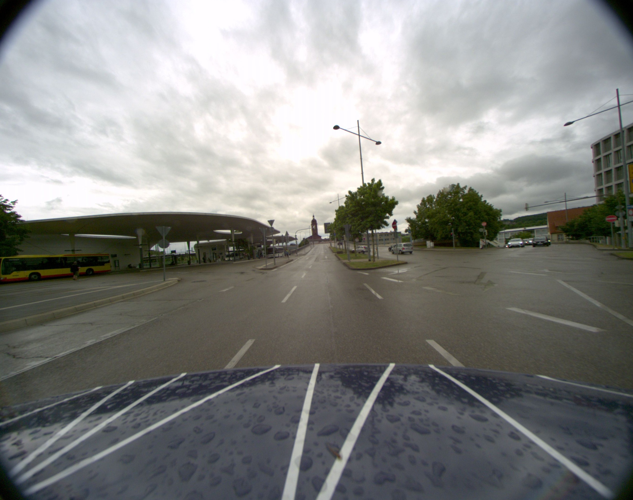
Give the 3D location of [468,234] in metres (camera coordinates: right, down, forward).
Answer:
(26.69, -3.28, 39.36)

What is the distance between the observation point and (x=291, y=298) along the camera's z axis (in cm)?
800

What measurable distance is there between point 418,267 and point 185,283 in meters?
15.0

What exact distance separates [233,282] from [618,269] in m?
19.0

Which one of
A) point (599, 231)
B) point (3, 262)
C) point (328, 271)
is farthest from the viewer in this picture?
point (599, 231)

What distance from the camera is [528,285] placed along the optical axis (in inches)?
311

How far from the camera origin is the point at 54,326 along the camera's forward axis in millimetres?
5895

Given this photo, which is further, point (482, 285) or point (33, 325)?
point (482, 285)

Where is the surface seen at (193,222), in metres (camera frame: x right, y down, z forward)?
(-18.99, -4.56, 33.84)

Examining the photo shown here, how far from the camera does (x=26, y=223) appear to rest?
28141 millimetres

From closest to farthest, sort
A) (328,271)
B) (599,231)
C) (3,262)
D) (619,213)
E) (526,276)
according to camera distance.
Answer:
1. (526,276)
2. (328,271)
3. (619,213)
4. (3,262)
5. (599,231)

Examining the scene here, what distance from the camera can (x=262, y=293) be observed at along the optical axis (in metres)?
9.06

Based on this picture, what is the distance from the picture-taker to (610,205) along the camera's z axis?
2401 cm

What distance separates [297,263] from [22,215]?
33518 mm

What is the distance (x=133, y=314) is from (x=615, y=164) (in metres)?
85.1

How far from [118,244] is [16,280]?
1258 inches

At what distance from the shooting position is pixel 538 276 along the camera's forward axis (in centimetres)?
940

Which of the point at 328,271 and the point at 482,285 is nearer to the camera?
the point at 482,285

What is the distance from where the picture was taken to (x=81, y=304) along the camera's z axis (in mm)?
7722

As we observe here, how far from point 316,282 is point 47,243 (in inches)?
2144

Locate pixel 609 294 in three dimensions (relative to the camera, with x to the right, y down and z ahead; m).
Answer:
(8.13, 1.18, 6.19)

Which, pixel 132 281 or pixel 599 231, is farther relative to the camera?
pixel 599 231

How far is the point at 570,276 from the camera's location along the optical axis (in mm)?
9062
